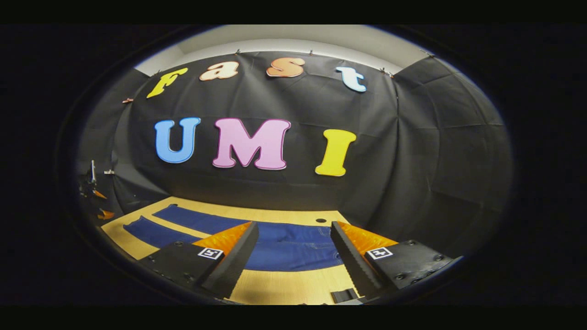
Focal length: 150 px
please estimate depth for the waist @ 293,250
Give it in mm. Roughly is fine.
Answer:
Somewhere near 467 millimeters.
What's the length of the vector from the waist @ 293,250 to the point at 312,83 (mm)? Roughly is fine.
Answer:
My estimate is 815 millimeters.
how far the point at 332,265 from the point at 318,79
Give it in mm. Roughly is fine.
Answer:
884 millimeters or so.
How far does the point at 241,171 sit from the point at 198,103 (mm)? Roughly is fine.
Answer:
Roughly 506 millimeters.
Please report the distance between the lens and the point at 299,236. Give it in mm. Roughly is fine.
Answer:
Approximately 562 millimeters.
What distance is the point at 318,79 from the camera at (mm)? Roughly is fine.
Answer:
Approximately 578 millimeters.
